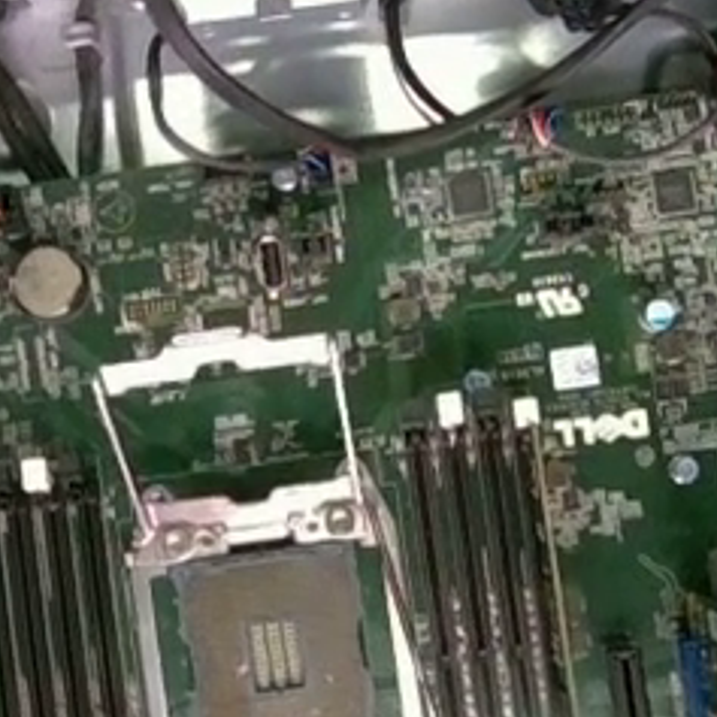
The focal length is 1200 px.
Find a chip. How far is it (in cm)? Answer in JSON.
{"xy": [273, 624], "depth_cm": 33.7}
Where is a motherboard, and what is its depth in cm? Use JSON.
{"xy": [500, 443], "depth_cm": 33.4}
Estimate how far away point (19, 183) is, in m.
0.363
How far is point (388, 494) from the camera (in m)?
0.340
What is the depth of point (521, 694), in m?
0.334
